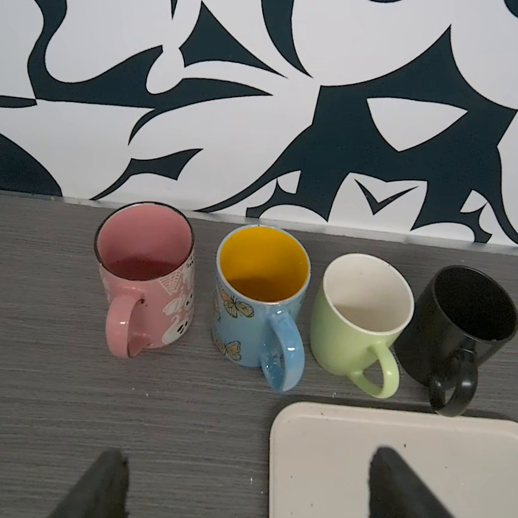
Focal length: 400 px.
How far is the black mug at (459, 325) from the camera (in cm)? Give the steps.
Actual size ≈ 12.1 cm
Edges: (421, 382), (491, 278)
Size in the image = √((491 - 421)² + (382 - 278)²) = 125 px
Depth = focal length × actual size / size in the image = 400 × 12.1 / 125 = 38.7 cm
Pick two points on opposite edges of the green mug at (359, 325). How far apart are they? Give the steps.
Actual size ≈ 11.5 cm
Edges: (349, 378), (374, 256)
Size in the image = √((374 - 349)² + (378 - 256)²) = 125 px
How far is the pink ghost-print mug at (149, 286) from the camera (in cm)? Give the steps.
Actual size ≈ 13.4 cm
Edges: (139, 203), (157, 347)
Size in the image = √((157 - 139)² + (347 - 203)²) = 145 px
Depth = focal length × actual size / size in the image = 400 × 13.4 / 145 = 37.0 cm
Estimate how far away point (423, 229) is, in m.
0.59
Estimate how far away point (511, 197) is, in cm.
54.7
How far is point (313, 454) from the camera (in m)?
0.37
